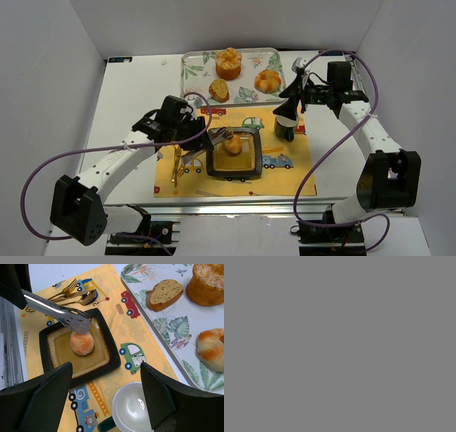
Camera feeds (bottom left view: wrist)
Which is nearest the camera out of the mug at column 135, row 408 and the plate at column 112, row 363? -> the mug
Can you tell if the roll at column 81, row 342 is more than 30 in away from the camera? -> no
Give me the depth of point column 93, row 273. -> 48.7 cm
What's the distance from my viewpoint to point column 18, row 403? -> 6.1 cm
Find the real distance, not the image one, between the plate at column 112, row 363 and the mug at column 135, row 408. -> 13.2 cm
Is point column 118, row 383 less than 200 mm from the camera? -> no
